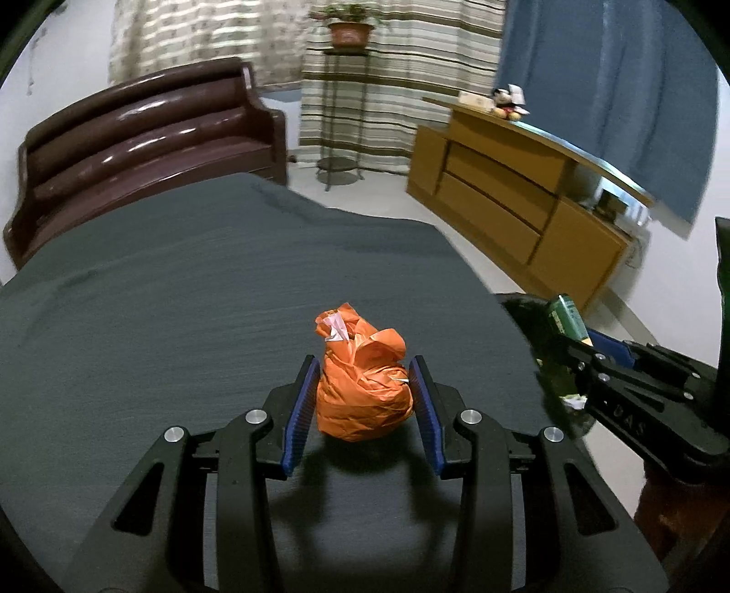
Checking the point at (407, 278) against the point at (556, 150), the farther from the camera turns out to be the point at (556, 150).
In camera coordinates, the point at (357, 388) has a depth of 9.6 cm.
Seen from the camera, the point at (299, 282) lies at a depth of 22.4 cm.
